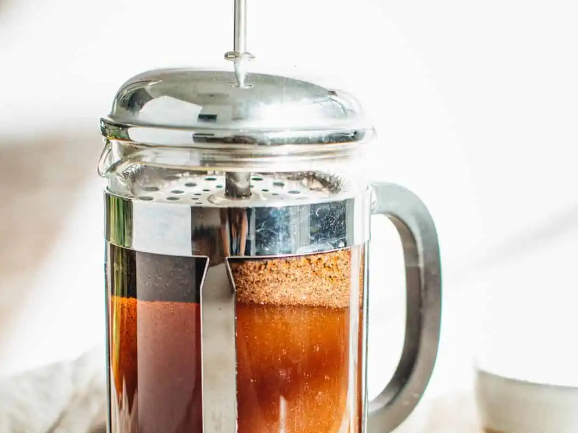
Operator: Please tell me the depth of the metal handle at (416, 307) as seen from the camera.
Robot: 67.5 centimetres
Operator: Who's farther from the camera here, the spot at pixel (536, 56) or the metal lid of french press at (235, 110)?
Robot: the spot at pixel (536, 56)
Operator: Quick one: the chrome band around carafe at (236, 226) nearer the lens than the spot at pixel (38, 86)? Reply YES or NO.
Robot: YES
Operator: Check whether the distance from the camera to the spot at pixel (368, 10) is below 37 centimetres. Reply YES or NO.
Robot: NO
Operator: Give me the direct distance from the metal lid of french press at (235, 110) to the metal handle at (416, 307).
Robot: 15.6 centimetres
